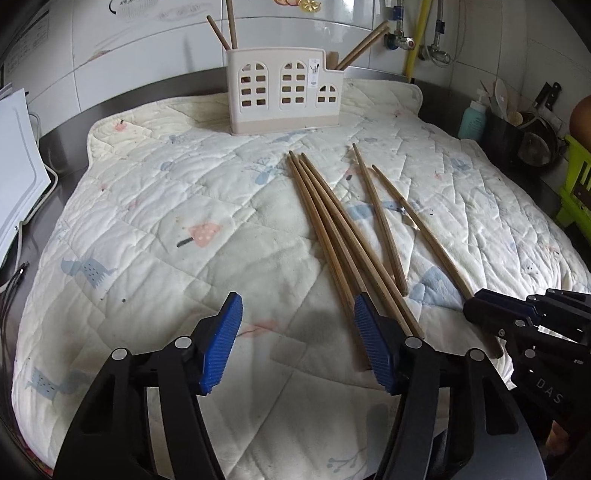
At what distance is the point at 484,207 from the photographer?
0.221m

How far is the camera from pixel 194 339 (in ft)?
0.248

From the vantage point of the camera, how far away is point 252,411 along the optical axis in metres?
0.092

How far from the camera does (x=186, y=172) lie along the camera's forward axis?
250 mm

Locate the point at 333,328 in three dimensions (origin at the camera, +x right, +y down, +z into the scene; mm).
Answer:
(22, 52, 127)

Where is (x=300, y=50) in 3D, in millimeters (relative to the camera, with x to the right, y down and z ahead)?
(6, -279, 258)

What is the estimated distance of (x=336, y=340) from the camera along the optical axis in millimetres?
122

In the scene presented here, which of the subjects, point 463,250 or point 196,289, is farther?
point 463,250

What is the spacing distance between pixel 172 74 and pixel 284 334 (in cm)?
48.0

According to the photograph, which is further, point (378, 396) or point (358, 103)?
point (358, 103)

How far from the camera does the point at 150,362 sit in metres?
0.064

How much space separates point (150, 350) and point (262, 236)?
11.7cm

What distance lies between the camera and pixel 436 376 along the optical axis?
5.4 centimetres

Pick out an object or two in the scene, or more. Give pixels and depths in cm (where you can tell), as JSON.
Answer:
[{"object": "steel bench", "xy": [67, 153]}, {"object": "house-shaped utensil holder", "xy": [285, 96], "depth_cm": 30.9}]

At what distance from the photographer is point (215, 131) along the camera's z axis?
13.91 inches

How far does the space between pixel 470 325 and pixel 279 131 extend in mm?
357

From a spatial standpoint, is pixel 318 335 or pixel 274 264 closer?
pixel 318 335

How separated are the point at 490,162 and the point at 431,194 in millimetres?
301
